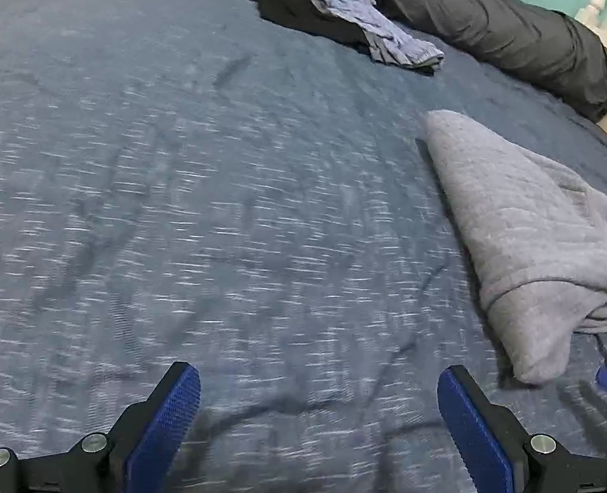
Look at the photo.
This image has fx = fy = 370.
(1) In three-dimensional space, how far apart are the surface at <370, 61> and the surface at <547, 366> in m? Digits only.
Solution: 0.488
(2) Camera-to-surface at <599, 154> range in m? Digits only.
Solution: 0.716
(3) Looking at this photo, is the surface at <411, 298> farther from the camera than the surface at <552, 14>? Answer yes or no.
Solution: no
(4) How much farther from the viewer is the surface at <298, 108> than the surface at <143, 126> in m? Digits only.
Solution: 0.085
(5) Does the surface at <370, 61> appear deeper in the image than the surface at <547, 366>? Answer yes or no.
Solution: yes
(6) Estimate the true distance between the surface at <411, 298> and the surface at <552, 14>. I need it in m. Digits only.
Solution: 1.233
